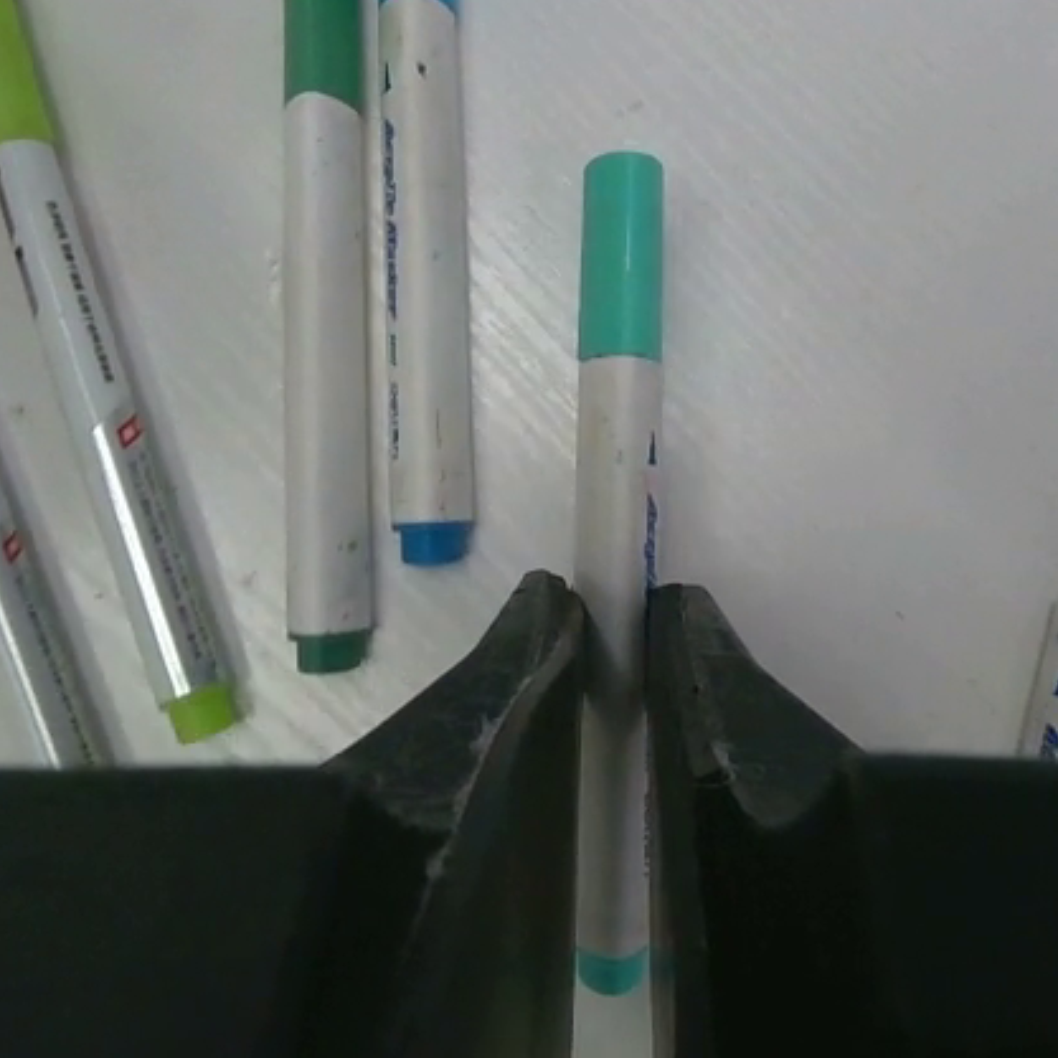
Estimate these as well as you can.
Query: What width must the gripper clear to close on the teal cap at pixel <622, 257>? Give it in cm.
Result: I'd put it at 1.1 cm.
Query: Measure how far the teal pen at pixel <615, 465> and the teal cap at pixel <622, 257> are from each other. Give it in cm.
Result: I get 3.0 cm.
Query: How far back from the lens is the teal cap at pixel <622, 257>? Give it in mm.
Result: Close to 142 mm.
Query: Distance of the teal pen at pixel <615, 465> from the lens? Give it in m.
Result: Roughly 0.143 m from the viewpoint.
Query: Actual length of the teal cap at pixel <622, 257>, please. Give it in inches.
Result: Probably 1.2 in.
